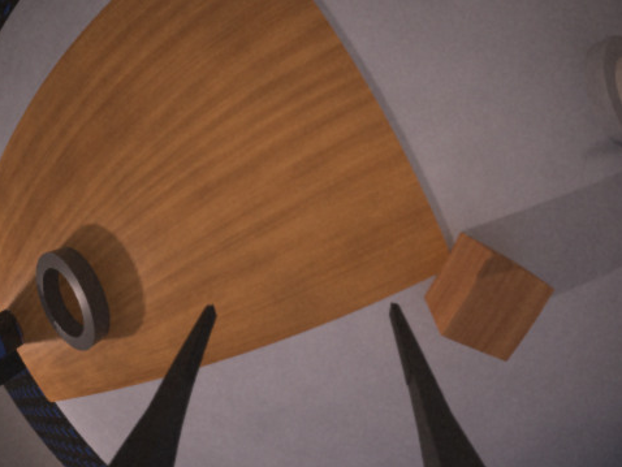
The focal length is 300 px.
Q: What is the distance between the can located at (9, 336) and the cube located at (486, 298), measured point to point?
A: Approx. 592 mm
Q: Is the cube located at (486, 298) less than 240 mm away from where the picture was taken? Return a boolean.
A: True
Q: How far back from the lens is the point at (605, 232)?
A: Approx. 153 mm
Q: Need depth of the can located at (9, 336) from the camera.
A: Approx. 278 mm
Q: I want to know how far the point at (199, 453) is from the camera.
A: Approx. 273 mm
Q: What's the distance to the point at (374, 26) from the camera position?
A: Approx. 157 mm
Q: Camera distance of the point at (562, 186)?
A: Approx. 156 mm
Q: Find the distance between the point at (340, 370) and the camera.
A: Approx. 212 mm
